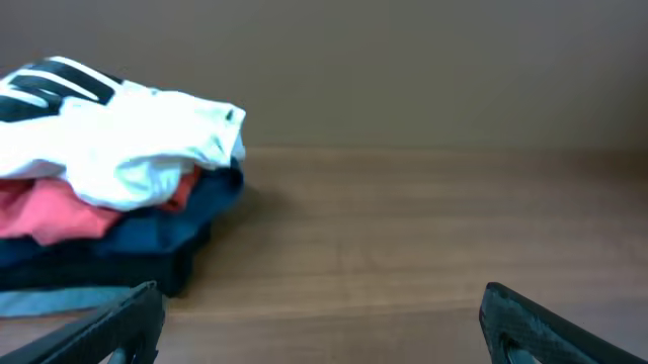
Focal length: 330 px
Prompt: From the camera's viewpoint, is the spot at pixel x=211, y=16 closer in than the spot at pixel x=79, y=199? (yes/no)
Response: No.

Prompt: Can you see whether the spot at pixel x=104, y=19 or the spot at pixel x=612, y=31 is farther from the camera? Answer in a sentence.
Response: The spot at pixel x=612, y=31 lies farther out.

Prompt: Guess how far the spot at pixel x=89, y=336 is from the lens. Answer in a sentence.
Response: I'd say 6.6 centimeters.

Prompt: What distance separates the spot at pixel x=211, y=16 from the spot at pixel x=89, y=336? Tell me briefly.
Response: Around 53.1 centimeters.

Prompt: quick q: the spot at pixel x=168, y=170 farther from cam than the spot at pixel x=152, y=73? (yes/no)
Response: No.

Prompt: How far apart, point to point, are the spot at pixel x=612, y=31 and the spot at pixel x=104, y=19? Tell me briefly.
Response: ~84.8 centimeters

